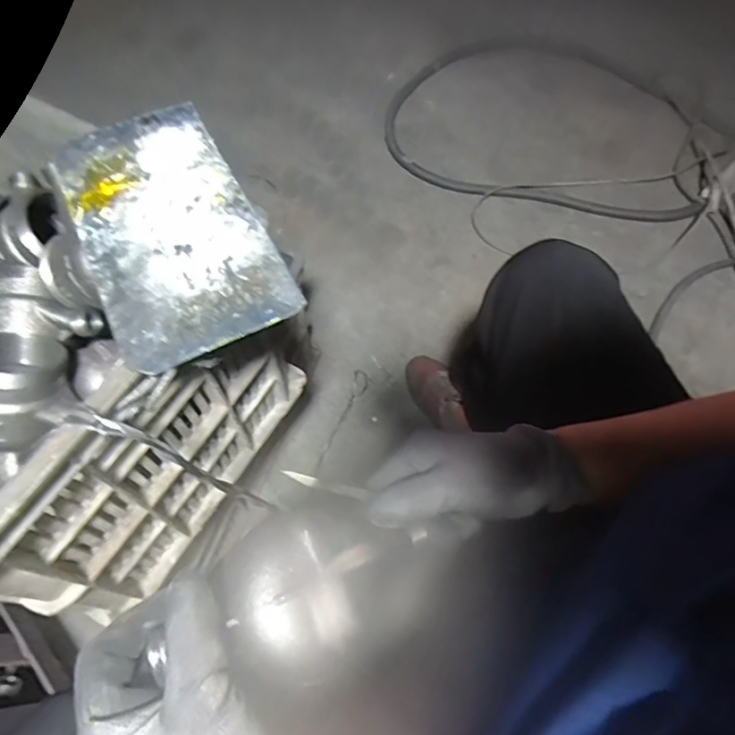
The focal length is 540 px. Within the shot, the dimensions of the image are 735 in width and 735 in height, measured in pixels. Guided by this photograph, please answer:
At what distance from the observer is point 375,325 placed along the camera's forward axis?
3.096 ft

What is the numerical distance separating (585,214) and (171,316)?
0.882 metres

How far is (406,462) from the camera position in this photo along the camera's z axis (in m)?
0.340

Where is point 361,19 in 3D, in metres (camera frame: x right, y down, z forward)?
(-0.013, -0.802, 1.237)

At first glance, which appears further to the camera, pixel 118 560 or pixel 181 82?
pixel 181 82

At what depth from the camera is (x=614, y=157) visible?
1099 mm

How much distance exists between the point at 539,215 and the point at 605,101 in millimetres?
296

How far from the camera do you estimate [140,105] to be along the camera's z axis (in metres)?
1.351

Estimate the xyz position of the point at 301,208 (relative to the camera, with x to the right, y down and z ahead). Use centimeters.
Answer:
(-13.2, -31.9, 108.2)

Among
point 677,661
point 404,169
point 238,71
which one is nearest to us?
point 677,661

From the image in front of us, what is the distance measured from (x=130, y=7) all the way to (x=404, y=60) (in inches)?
25.81

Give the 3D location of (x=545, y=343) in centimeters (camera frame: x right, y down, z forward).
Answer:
(15.0, -2.0, 45.2)

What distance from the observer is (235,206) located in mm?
390

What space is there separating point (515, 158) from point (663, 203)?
309 mm

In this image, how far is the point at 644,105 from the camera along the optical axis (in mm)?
1052

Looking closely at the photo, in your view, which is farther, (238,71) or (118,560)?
(238,71)

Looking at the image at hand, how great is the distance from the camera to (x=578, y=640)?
22.4cm

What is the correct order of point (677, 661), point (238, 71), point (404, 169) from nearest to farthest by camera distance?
point (677, 661)
point (404, 169)
point (238, 71)

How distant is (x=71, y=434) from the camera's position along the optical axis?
310 mm

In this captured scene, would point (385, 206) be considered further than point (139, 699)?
Yes

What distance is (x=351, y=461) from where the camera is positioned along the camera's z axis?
0.822 meters

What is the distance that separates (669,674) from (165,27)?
1.569 m

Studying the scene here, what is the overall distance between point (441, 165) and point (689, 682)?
106.9cm
